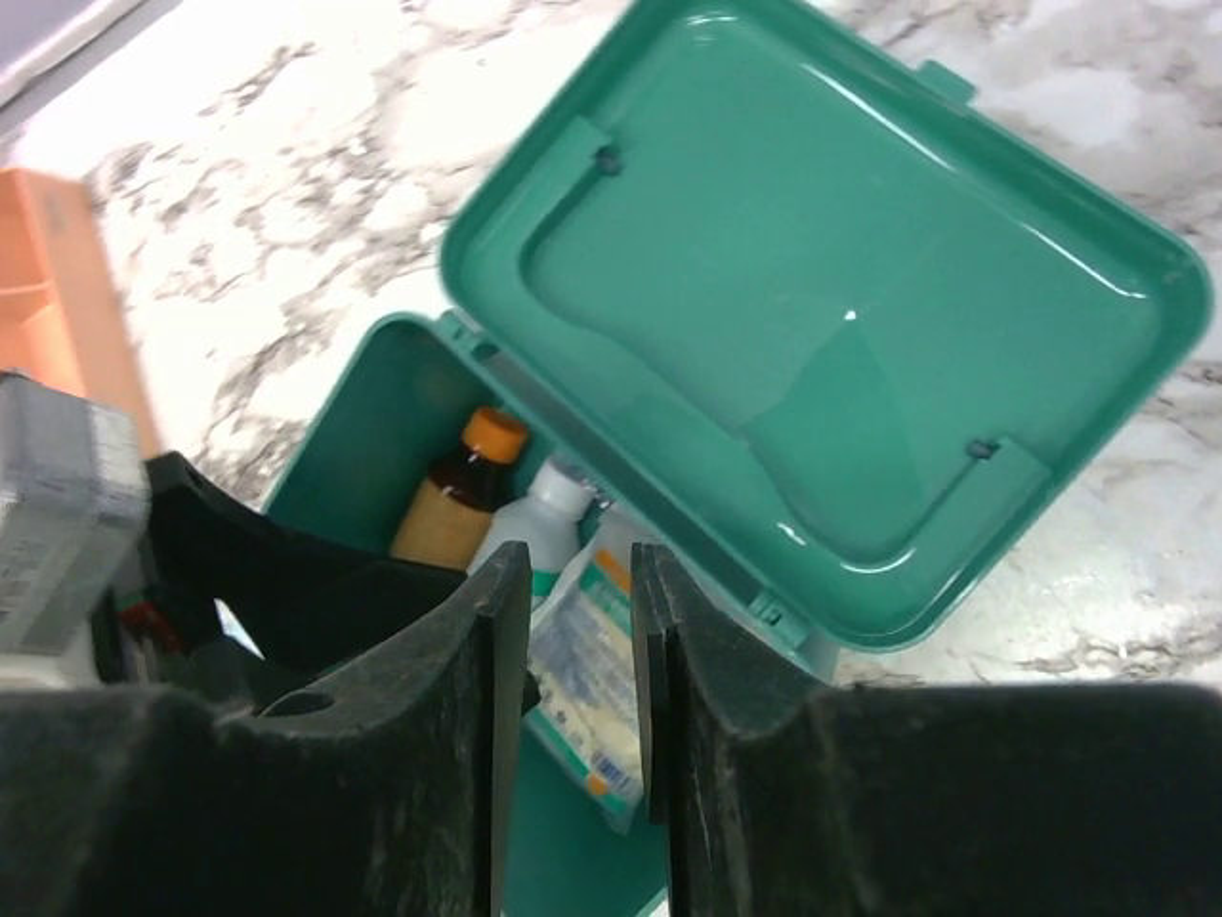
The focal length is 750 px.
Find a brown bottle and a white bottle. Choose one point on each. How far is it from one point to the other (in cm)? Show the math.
Brown bottle: pixel (464, 488), depth ≈ 36.8 cm
White bottle: pixel (541, 520), depth ≈ 35.5 cm
Offset across the image ≈ 4.1 cm
Depth offset = 36.8 - 35.5 = 1.3 cm
Distance = √(offset across the image² + depth offset²) = √(4.1² + 1.3²) = 4.3 cm
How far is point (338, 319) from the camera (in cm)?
44.4
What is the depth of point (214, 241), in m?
0.478
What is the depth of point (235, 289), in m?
0.473
